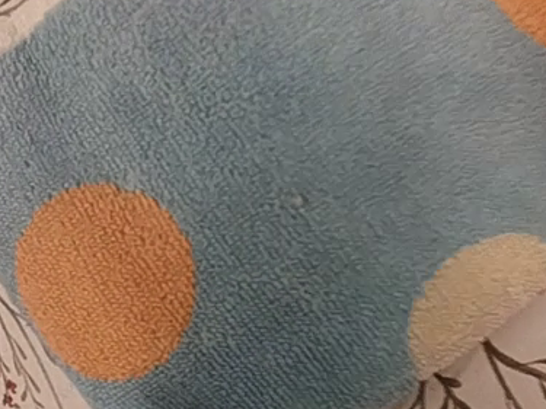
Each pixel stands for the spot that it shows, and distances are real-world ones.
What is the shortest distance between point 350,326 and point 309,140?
0.041 meters

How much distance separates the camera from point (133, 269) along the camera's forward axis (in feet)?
0.355

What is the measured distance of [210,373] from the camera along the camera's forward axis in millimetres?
107

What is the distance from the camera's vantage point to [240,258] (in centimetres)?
10.7

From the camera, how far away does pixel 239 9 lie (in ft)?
0.346

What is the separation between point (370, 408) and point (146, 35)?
99 millimetres

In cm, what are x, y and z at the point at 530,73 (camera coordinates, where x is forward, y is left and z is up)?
(10.1, -5.9, 3.1)

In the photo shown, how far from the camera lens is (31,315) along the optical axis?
0.110 meters

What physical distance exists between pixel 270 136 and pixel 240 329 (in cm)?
4.3

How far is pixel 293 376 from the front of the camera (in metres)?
0.106

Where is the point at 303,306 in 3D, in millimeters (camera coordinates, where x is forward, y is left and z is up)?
(106, -6, -22)

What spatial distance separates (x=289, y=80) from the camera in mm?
105

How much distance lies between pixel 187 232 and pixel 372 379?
0.052 meters

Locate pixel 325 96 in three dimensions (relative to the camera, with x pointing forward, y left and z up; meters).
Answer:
(0.105, -0.011, 0.023)

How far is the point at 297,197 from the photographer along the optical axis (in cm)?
10.6

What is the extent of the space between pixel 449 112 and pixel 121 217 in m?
0.076

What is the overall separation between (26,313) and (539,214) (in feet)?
0.407

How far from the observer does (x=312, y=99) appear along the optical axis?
0.105 meters
